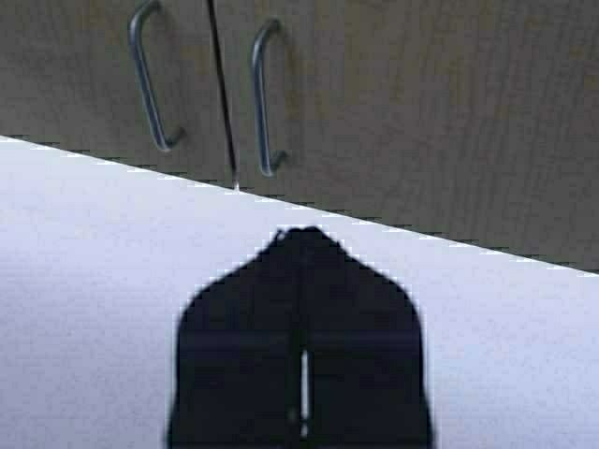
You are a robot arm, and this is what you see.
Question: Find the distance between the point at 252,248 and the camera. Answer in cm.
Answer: 78.4 centimeters

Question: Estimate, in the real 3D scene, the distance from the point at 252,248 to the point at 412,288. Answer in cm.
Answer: 21.2 centimeters

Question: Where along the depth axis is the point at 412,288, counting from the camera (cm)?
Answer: 75.1 centimeters

